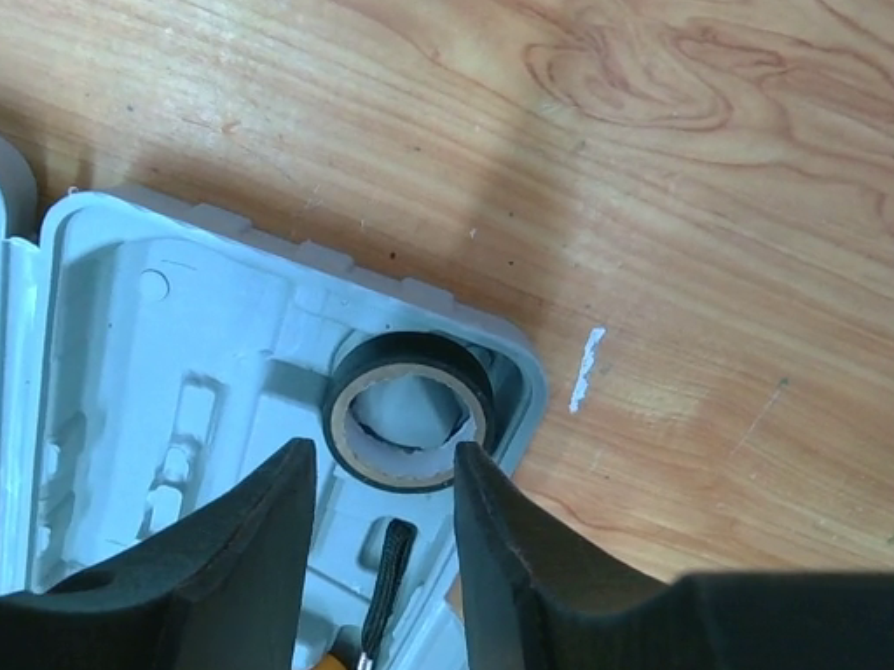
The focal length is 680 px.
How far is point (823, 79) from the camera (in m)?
0.14
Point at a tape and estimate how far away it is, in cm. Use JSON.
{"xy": [407, 398], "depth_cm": 17.2}
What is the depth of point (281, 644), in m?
0.11
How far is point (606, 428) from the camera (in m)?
0.19
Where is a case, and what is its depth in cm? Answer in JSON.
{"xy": [147, 342], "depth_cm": 18.2}
